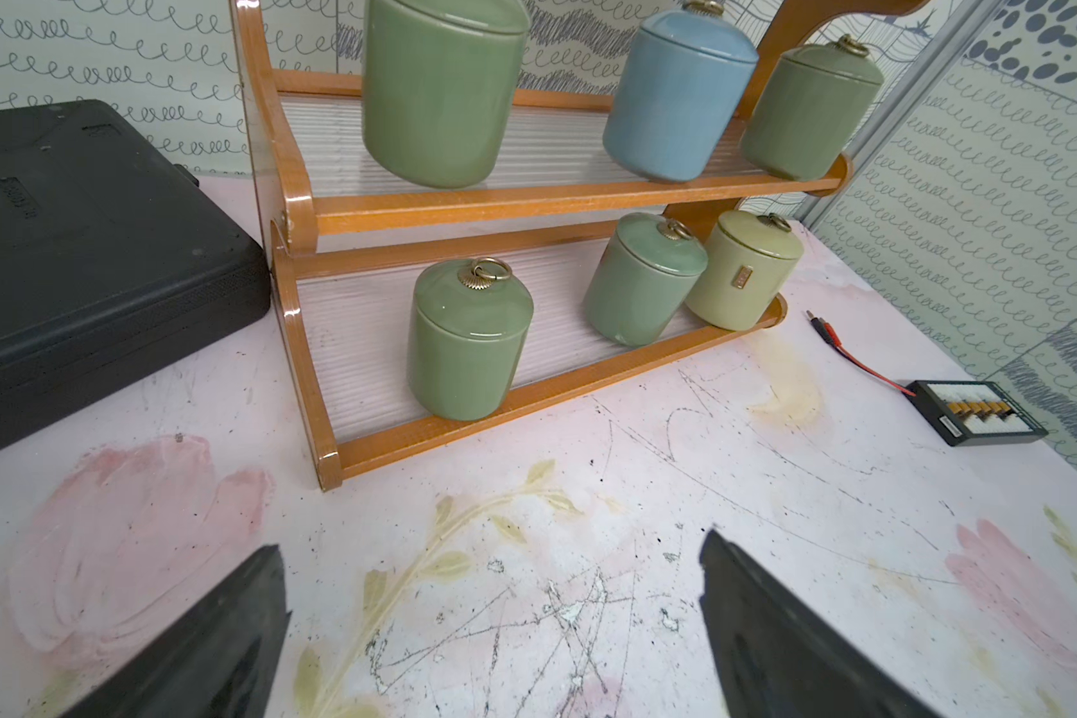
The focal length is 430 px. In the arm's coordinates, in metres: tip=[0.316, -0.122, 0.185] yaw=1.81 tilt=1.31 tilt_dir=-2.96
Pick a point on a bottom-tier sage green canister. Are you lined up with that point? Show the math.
Bottom-tier sage green canister: pixel (755, 249)
Going straight down, the gripper lands at: (416, 711)
Gap right in the picture: about 0.251 m
Gap up in the picture: about 0.292 m
Picture right, in the arm's axes = (cos(yaw), sin(yaw)) = (cos(1.81), sin(1.81)) = (-0.237, 0.972)
Picture up, in the arm's axes = (-sin(yaw), cos(yaw)) = (-0.972, -0.237)
Move = gap right * picture right + gap up * picture up = 0.251 * (-0.237, 0.972) + 0.292 * (-0.972, -0.237) = (-0.343, 0.175) m
Goal = tip + move = (0.316, -0.122) + (-0.343, 0.175) = (-0.027, 0.053) m
Distance to move = sqrt((-0.343)^2 + 0.175^2) = 0.385 m
Lined up (within 0.02 m)? 0.385 >= 0.02, so no
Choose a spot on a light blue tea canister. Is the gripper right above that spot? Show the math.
Light blue tea canister: pixel (691, 61)
Going straight down, the gripper lands at: (416, 711)
Gap right in the picture: about 0.100 m
Gap up in the picture: about 0.240 m
Picture right, in the arm's axes = (cos(yaw), sin(yaw)) = (cos(1.81), sin(1.81)) = (-0.237, 0.972)
Picture up, in the arm's axes = (-sin(yaw), cos(yaw)) = (-0.972, -0.237)
Move = gap right * picture right + gap up * picture up = 0.100 * (-0.237, 0.972) + 0.240 * (-0.972, -0.237) = (-0.257, 0.040) m
Goal = tip + move = (0.316, -0.122) + (-0.257, 0.040) = (0.059, -0.082) m
Distance to move = sqrt((-0.257)^2 + 0.040^2) = 0.260 m
Lined up (within 0.02 m)? 0.260 >= 0.02, so no
